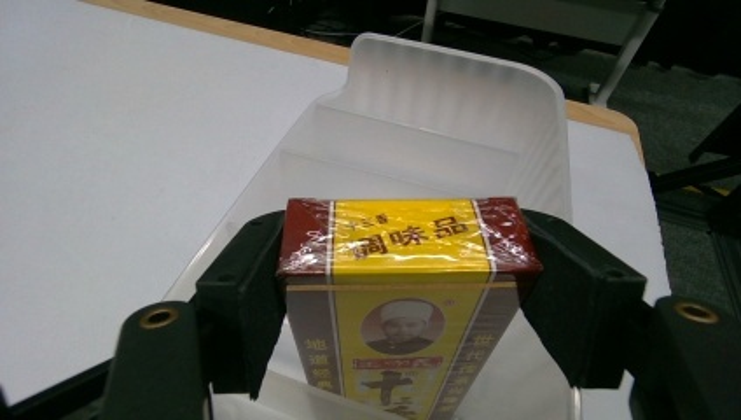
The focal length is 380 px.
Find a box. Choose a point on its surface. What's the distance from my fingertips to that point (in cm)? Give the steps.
Where the fingertips would meet: pixel (399, 231), depth ~ 11.2 cm
Box: pixel (408, 273), depth ~ 7.8 cm
Ahead = object depth - fingertip depth = 7.8 - 11.2 = -3.4 cm
Right of the fingertips ~ -0.1 cm
Down from the fingertips ~ 0.7 cm
Total distance = sqrt(ahead**2 + right**2 + down**2) = sqrt((-3.4)**2 + (-0.1)**2 + 0.7**2) = 3.5 cm
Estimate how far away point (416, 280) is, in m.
0.08
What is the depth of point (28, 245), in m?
0.23
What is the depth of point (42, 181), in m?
0.26
